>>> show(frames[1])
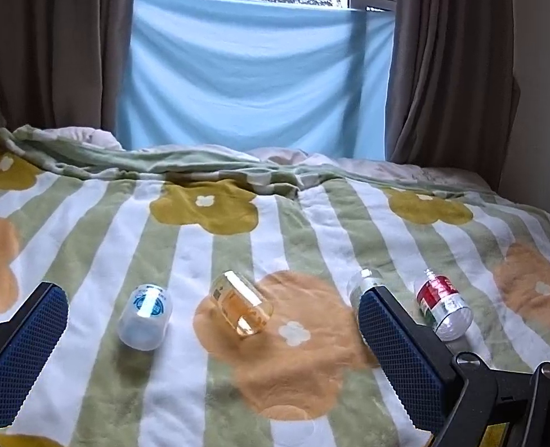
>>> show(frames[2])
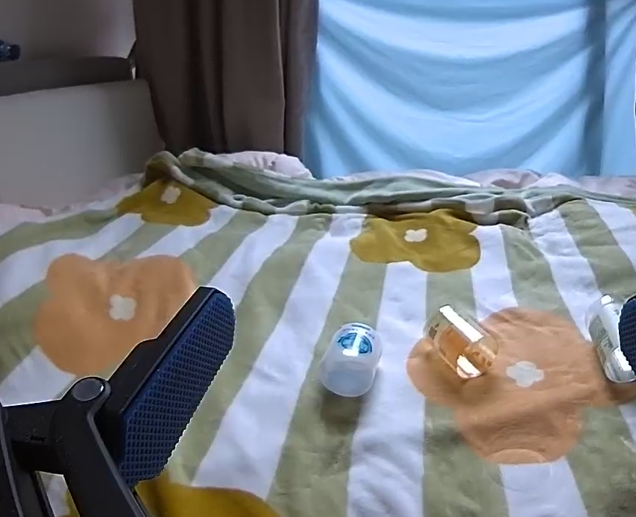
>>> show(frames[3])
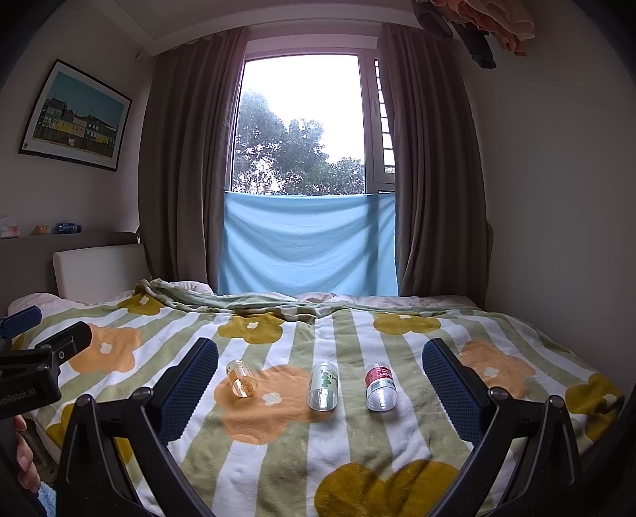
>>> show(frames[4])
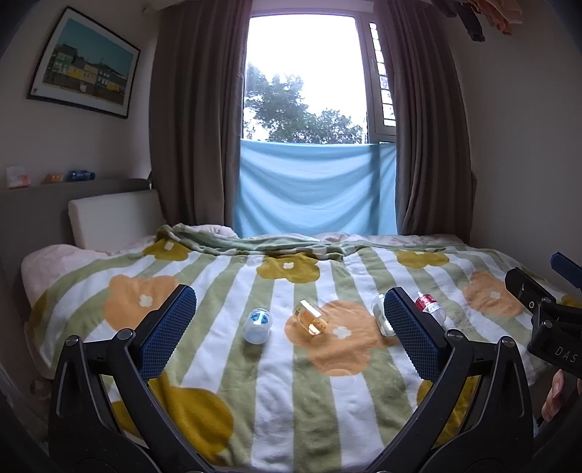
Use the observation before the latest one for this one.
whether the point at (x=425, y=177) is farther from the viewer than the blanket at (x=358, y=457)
yes

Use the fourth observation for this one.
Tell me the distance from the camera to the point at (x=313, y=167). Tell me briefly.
Somewhere near 139.3 centimetres.

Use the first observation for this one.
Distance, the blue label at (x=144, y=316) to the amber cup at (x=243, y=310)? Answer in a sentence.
The distance is about 13.2 centimetres.

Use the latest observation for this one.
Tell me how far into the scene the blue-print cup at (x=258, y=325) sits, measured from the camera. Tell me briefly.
44.7 centimetres from the camera.

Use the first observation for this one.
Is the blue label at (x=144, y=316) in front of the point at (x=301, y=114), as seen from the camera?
yes

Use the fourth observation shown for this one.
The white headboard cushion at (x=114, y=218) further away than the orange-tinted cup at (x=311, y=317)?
yes

